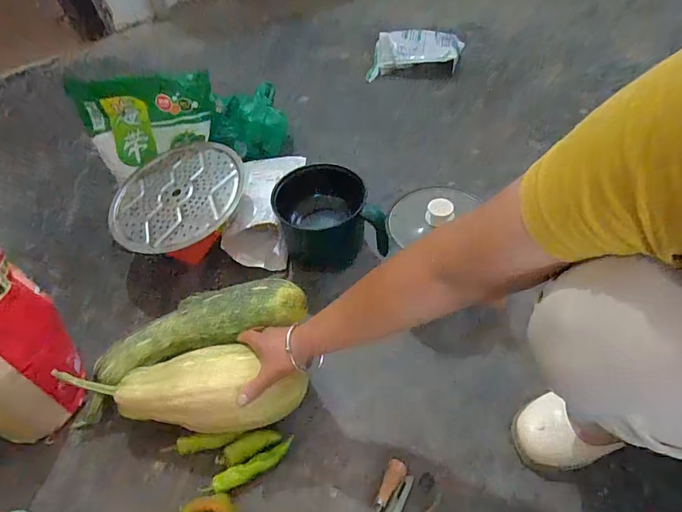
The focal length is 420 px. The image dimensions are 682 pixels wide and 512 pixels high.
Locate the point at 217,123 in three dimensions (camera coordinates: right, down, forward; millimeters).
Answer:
(-279, -300, 942)

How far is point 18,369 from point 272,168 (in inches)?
22.64

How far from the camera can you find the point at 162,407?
582 mm

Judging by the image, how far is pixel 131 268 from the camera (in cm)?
81.9

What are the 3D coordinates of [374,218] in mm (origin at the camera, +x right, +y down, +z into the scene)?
(58, -66, 735)

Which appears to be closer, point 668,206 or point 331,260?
point 668,206

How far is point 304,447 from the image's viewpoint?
610mm

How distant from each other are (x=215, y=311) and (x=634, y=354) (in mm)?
558

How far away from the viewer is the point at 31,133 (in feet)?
2.88

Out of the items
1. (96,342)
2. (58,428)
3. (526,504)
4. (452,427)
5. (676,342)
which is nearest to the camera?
(676,342)

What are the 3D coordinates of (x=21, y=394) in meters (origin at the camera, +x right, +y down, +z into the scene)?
(-0.472, 0.204, 0.615)

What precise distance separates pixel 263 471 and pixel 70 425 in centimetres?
34.6

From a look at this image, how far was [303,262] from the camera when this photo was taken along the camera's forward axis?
31.01 inches

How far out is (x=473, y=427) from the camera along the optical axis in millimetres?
603

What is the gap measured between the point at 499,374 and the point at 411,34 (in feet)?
3.30

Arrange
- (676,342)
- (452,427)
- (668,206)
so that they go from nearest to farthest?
(668,206) < (676,342) < (452,427)

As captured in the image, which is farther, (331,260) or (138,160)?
(138,160)

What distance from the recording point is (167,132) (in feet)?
2.84

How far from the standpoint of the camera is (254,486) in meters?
0.58

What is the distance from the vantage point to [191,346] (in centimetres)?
67.3

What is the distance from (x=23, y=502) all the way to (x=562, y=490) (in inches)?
30.13

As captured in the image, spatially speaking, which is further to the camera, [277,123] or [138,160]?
[277,123]

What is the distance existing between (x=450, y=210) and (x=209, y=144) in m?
0.52
